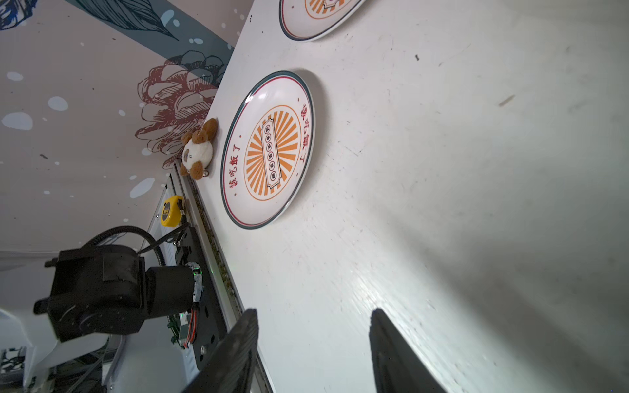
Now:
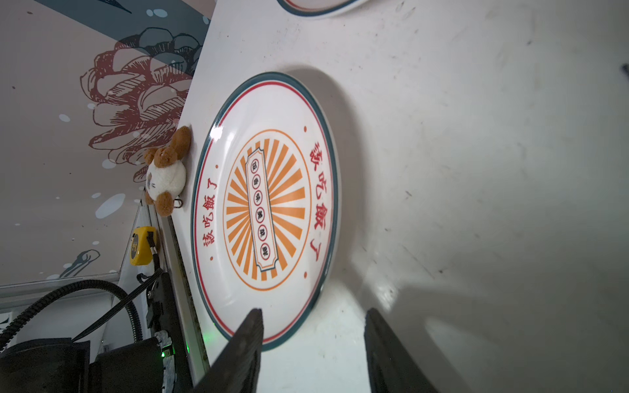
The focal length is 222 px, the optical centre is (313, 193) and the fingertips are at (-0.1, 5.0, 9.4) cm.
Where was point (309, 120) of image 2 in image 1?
[301, 94]
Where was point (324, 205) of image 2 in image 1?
[307, 134]
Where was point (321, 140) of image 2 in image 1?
[306, 101]
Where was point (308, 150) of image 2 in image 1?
[299, 110]
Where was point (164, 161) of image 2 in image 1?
[200, 138]
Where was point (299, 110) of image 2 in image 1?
[296, 90]
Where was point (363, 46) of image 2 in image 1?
[329, 56]
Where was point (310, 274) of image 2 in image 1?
[299, 173]
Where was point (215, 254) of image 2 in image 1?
[238, 191]
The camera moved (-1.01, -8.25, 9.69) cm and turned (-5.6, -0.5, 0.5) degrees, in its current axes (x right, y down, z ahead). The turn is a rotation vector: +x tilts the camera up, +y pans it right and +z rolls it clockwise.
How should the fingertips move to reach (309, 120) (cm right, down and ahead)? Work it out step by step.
In image 1: (301, 94)
Lens distortion: small, but non-square pixels can throw off triangulation
Depth ≈ 12.8 cm
Right of the camera ≈ -0.2 cm
Down from the camera ≈ -3.9 cm
Offset = (right, down, depth) - fingertips = (-0.2, -3.9, 12.8) - (-0.1, 5.0, 9.4) = (-0.1, -8.9, 3.4) cm
If I closed now, would that point be between the fingertips? no
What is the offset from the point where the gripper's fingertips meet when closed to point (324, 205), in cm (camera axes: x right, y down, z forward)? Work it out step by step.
In image 1: (307, 134)
Lens distortion: small, but non-square pixels can throw off triangulation
Depth ≈ 11.9 cm
Right of the camera = (x - centre x) × depth / focal length = (324 - 313) × 11.9 / 222 = 0.6 cm
Down from the camera = (y - centre y) × depth / focal length = (205 - 193) × 11.9 / 222 = 0.6 cm
Offset = (right, down, depth) - fingertips = (0.6, 0.6, 11.9) - (-0.1, 5.0, 9.4) = (0.7, -4.4, 2.5) cm
If I closed now, would that point be between the fingertips? no
